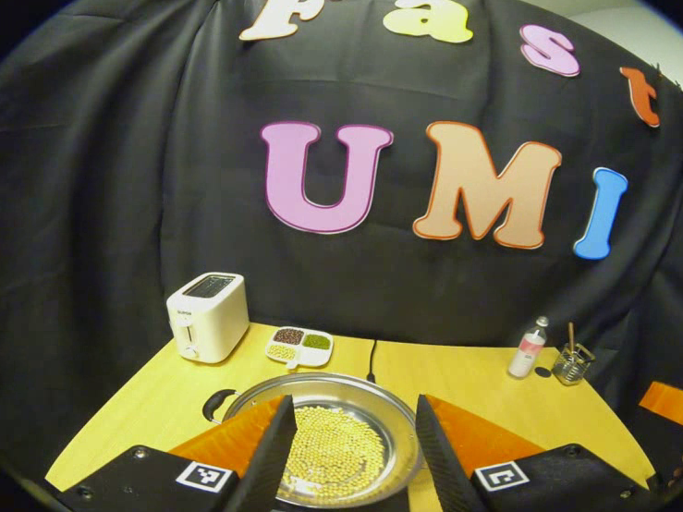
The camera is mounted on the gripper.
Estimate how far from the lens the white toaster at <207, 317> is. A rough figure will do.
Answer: 0.51 m.
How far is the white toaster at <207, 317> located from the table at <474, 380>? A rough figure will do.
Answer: 0.60 m.
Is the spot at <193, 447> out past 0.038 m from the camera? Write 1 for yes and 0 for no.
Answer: 1
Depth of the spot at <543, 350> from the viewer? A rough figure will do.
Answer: 0.71 m.
